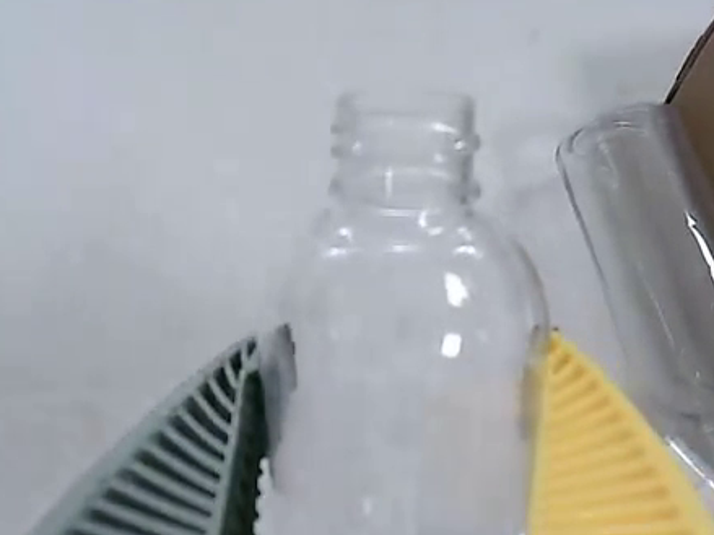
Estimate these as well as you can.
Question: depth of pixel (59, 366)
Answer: Around 9.4 inches

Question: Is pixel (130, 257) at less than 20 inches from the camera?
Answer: Yes

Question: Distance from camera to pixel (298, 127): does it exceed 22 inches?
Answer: No

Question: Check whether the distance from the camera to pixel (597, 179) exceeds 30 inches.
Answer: No

